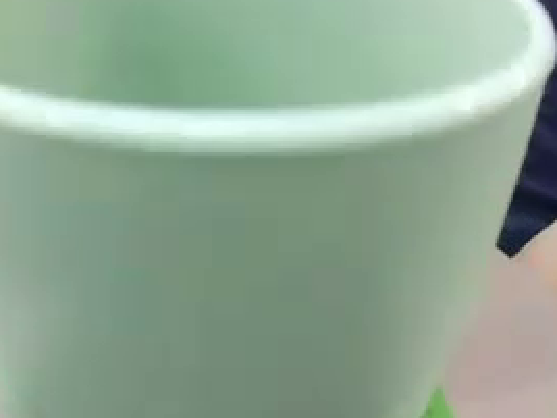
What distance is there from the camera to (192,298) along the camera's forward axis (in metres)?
0.064

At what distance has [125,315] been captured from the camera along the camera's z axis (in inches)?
2.62

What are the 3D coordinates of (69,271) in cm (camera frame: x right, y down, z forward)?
(-1.8, 0.6, 6.5)

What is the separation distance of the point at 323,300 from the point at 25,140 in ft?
0.096

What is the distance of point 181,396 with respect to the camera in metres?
0.072

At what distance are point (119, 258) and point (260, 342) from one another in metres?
0.015

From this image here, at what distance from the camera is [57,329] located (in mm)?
70

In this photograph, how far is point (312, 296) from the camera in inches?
2.63

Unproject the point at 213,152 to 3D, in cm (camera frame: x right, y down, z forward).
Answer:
(-0.5, -0.4, 5.5)

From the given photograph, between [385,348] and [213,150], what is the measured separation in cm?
3.1

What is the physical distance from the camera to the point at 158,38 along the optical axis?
118 mm

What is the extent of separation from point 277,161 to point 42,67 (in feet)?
0.210

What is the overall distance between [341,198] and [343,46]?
0.192 feet

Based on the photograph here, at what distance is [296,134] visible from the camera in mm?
56

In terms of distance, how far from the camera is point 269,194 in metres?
0.058

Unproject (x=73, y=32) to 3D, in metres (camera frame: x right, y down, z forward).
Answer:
(-0.031, -0.027, 0.110)

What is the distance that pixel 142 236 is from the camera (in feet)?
0.198
